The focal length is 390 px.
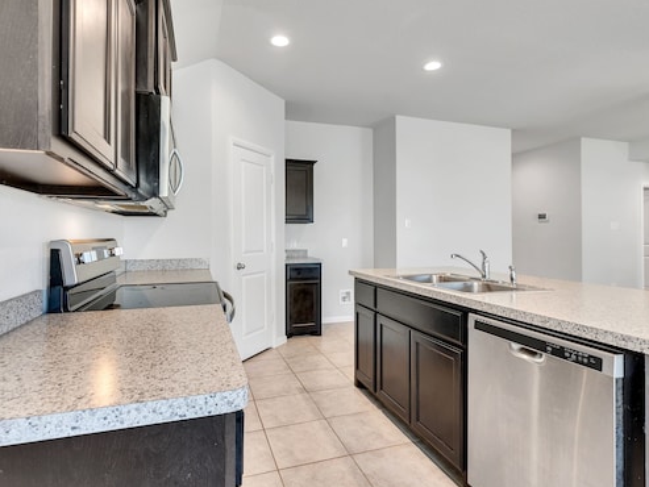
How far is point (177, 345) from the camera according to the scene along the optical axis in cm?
98

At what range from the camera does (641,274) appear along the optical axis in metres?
6.35

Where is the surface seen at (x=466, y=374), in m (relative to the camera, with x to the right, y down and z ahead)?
(0.64, 0.59, 1.78)

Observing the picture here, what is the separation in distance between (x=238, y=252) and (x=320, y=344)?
55.6 inches

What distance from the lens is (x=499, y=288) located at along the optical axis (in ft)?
7.49

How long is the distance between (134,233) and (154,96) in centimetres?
215

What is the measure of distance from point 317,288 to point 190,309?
3096 mm

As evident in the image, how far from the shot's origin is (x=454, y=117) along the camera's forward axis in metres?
4.96

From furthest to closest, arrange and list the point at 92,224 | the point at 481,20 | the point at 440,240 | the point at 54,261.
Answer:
the point at 440,240 > the point at 481,20 > the point at 92,224 > the point at 54,261

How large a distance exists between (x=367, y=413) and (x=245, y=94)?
2.91 meters

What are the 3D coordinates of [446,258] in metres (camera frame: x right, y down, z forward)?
(1.62, 0.20, 5.20)

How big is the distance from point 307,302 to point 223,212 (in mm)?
1614

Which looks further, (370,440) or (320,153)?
(320,153)

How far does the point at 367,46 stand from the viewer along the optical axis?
305cm

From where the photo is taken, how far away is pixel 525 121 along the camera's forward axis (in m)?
5.14

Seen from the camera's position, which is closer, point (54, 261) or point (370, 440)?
point (54, 261)

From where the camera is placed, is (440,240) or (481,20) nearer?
(481,20)

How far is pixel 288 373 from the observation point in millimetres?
3310

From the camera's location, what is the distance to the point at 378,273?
2.82 m

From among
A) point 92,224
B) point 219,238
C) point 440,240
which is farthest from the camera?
point 440,240

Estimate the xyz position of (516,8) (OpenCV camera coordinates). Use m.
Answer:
(1.25, -1.53, 2.52)

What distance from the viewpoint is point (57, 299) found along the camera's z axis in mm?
1386

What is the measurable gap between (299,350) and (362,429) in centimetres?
162
